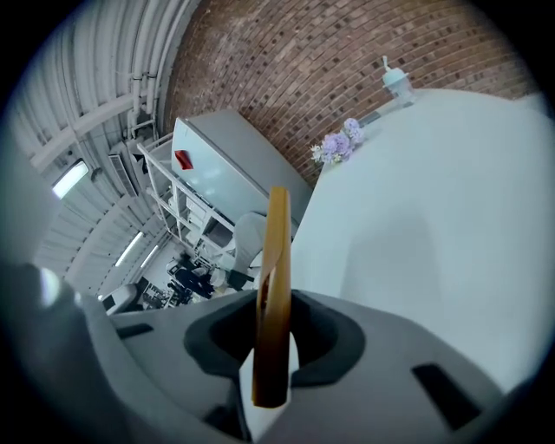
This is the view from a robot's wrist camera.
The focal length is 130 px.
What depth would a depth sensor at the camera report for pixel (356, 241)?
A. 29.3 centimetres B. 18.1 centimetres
B
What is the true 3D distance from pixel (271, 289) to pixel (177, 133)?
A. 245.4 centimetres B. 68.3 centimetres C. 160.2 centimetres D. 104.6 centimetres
D
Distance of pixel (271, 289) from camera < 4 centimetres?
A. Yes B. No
B
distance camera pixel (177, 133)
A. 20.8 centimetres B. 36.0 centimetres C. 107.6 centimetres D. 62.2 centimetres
D
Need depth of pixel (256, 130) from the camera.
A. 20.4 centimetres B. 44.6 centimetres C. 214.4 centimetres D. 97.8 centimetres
D
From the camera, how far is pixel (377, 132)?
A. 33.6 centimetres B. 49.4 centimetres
A
